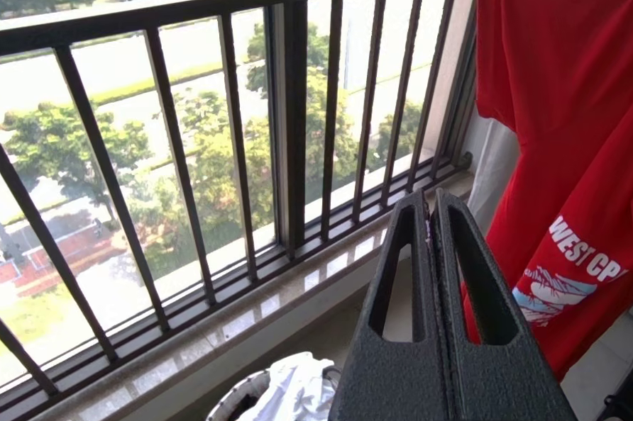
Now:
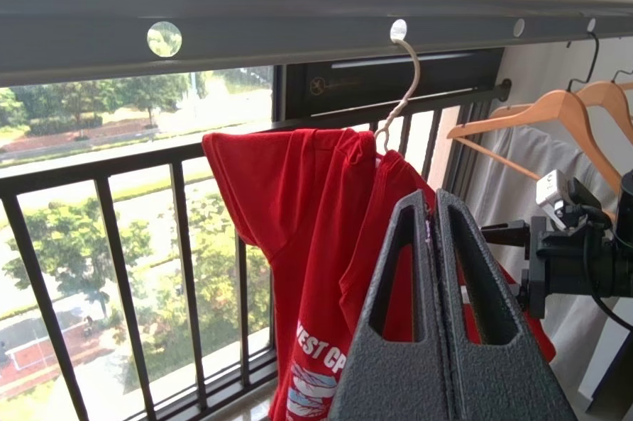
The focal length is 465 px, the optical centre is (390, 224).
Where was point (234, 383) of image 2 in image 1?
[242, 278]
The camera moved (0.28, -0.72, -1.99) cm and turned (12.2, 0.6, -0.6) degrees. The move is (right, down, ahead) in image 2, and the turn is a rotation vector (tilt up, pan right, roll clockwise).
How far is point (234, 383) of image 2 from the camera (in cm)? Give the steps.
In image 1: (242, 278)
Lens distortion: small
Without the rotation = (242, 278) rotated by (-12.2, -0.6, 0.6) degrees = (228, 381)
Parallax in x = 228 - 234 = -6 px, too small to triangulate
Estimated depth: about 134.0 cm
